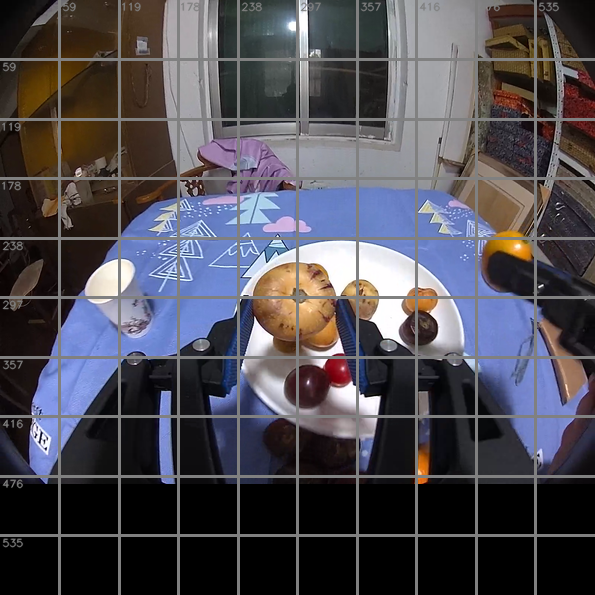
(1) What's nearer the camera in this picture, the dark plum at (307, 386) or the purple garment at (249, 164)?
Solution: the dark plum
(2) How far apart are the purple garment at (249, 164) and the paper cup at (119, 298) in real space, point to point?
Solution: approximately 34.5 inches
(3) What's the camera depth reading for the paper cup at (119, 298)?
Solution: approximately 7.3 inches
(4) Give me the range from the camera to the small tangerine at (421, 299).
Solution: approximately 9.1 inches
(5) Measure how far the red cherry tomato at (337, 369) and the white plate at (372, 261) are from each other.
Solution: approximately 6.8 inches
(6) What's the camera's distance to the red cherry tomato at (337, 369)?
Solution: approximately 7.0 inches
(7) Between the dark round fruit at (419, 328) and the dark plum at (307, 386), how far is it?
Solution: approximately 5.4 inches
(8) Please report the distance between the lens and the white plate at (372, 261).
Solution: approximately 12.2 inches
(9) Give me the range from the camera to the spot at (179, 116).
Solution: approximately 41.3 inches
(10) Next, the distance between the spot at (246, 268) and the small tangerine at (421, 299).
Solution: approximately 9.6 inches
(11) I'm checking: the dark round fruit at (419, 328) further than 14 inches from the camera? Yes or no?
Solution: no
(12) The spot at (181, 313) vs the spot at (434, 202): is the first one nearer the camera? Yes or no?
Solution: yes
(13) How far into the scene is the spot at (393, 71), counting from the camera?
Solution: approximately 39.0 inches
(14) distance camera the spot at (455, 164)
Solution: approximately 45.6 inches
